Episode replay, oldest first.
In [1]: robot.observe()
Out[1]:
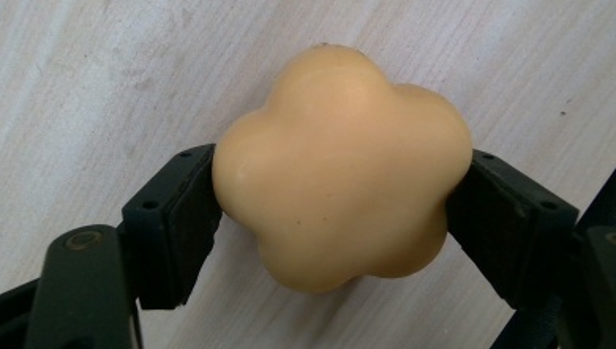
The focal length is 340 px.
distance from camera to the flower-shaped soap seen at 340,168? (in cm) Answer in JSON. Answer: {"result_cm": 7.3}
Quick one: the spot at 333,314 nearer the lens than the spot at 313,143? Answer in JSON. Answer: {"result": false}
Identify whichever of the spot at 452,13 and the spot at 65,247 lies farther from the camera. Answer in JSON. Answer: {"result": "spot at 452,13"}
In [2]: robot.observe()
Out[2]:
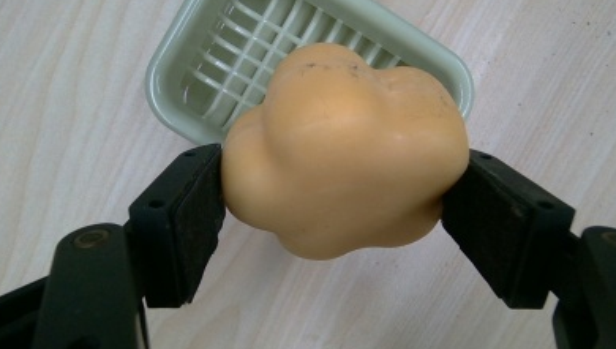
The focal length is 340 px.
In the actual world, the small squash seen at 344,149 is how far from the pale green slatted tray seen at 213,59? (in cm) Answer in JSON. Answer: {"result_cm": 10.5}
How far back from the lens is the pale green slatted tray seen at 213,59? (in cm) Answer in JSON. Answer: {"result_cm": 15.1}
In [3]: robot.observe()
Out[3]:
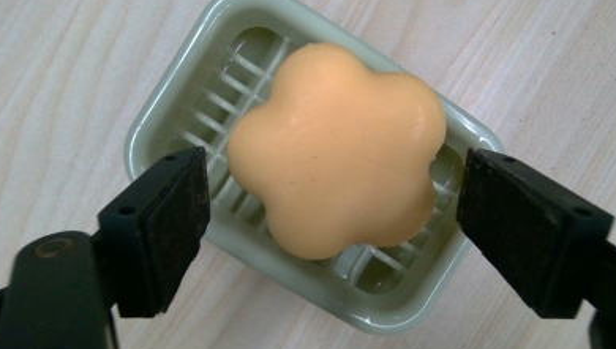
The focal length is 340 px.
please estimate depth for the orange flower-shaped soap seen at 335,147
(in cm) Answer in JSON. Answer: {"result_cm": 8.0}
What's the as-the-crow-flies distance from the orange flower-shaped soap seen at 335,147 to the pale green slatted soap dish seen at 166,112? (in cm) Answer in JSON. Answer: {"result_cm": 6.5}
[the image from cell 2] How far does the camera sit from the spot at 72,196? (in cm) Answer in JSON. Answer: {"result_cm": 16.7}
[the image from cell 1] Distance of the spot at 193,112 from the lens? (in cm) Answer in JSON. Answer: {"result_cm": 11.3}
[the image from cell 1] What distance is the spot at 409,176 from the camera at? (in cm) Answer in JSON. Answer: {"result_cm": 7.6}
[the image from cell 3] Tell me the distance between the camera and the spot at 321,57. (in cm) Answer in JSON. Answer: {"result_cm": 7.9}
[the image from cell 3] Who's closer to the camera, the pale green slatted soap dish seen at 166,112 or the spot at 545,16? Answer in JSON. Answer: {"result": "pale green slatted soap dish seen at 166,112"}
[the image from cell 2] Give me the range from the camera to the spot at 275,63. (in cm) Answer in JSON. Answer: {"result_cm": 15.8}
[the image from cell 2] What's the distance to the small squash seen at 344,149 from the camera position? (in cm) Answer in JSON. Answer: {"result_cm": 7.1}
